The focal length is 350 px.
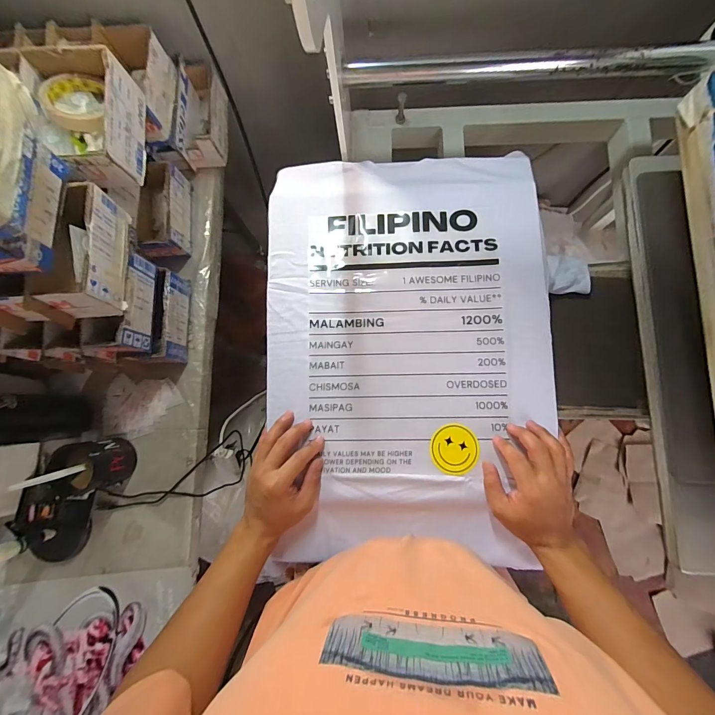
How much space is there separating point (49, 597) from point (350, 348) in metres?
0.699

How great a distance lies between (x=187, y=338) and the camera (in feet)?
2.157

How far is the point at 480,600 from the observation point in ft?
0.954

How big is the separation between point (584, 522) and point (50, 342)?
1684 mm

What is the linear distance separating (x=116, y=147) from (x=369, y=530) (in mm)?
635

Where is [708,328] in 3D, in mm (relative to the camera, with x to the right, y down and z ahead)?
(411, -34, 406)

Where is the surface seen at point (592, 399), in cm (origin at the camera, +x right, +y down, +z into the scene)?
(44.0, 7.9, 64.7)

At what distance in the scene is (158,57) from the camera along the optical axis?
0.583 metres

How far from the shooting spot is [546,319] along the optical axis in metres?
0.496

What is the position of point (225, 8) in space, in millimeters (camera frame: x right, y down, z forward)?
(-214, -565, 560)

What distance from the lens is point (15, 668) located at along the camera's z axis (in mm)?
597

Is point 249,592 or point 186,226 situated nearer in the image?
point 249,592

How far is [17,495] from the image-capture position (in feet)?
1.994

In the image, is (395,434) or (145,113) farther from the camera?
(145,113)

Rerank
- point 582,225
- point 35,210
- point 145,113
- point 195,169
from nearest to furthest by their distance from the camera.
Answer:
point 35,210, point 145,113, point 195,169, point 582,225

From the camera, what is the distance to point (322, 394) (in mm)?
495

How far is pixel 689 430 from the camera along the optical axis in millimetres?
458

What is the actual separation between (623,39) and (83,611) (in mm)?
1349

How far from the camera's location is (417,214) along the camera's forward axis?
52.0 cm

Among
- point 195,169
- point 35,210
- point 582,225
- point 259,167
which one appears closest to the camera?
point 35,210

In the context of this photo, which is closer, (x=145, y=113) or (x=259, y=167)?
(x=145, y=113)

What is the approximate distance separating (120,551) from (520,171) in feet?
3.041

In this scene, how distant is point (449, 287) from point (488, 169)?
0.688ft
